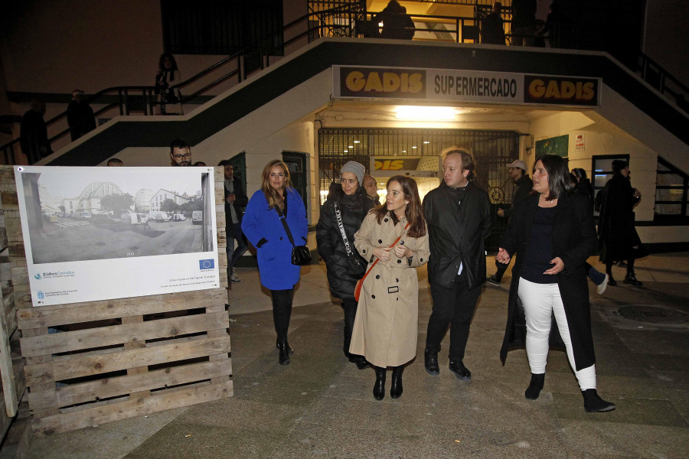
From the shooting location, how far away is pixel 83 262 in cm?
316

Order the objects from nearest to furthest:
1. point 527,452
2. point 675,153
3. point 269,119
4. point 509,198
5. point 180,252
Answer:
point 527,452, point 180,252, point 269,119, point 675,153, point 509,198

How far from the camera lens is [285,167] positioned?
14.3 ft

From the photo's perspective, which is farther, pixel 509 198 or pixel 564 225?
pixel 509 198

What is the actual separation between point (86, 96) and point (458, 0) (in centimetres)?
1198

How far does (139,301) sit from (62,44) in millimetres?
11794

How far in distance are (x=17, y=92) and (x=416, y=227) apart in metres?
12.9

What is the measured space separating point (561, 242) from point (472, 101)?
297 inches

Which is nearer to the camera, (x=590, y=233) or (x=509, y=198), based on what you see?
(x=590, y=233)

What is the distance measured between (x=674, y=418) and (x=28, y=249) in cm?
505

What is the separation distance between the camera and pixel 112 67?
11.9 metres

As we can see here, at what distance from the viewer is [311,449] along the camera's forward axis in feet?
9.63

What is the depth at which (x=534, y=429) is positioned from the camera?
3143 mm

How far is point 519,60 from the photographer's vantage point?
10.2 meters

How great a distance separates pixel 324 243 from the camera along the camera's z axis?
4055 mm

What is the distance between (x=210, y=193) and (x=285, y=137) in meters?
6.64

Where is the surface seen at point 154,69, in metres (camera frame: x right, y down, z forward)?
(-5.49, -4.63, 12.03)

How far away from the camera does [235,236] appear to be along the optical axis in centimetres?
758

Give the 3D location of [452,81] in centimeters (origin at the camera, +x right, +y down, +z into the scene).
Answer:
(255, -351, 987)

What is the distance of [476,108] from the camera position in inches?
428

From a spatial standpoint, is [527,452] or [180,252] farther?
[180,252]

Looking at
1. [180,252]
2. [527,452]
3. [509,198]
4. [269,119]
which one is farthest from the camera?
[509,198]

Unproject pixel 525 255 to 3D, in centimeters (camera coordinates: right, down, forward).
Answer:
(152, 22, 349)
